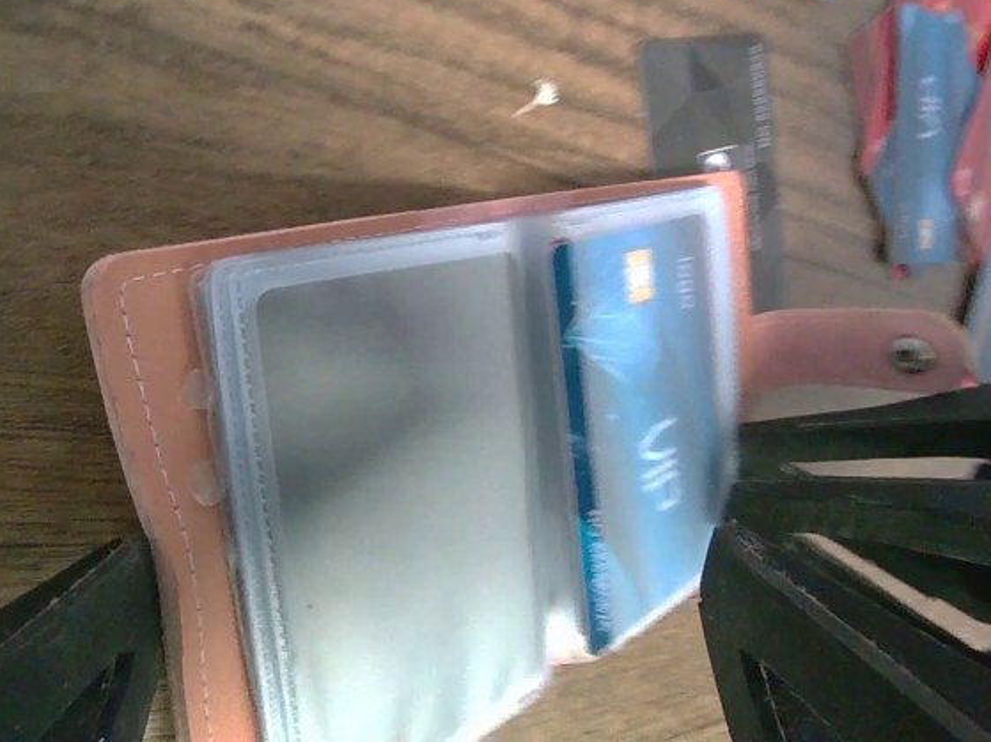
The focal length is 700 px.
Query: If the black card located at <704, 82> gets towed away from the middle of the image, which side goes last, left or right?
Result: left
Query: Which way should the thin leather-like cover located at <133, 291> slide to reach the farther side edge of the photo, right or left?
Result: right
